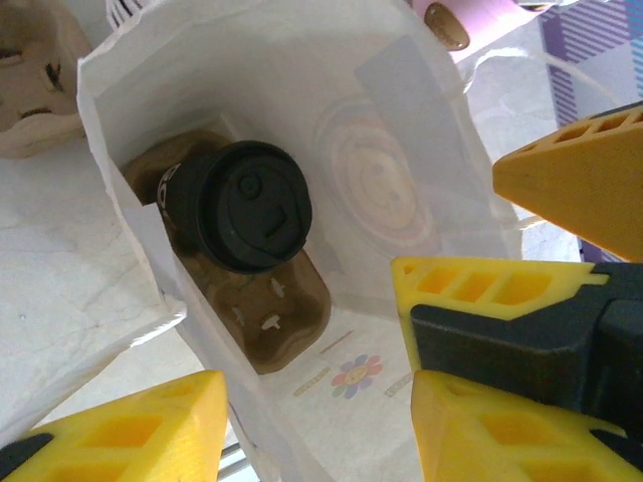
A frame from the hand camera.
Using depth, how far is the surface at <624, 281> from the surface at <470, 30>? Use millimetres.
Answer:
401mm
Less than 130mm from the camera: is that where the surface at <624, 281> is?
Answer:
Yep
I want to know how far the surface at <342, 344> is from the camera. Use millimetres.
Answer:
324mm
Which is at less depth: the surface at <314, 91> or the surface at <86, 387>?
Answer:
The surface at <314, 91>
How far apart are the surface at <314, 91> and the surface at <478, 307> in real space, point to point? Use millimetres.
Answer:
182mm
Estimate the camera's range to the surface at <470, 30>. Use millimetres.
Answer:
391mm
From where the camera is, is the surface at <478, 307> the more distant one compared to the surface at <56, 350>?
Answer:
Nope
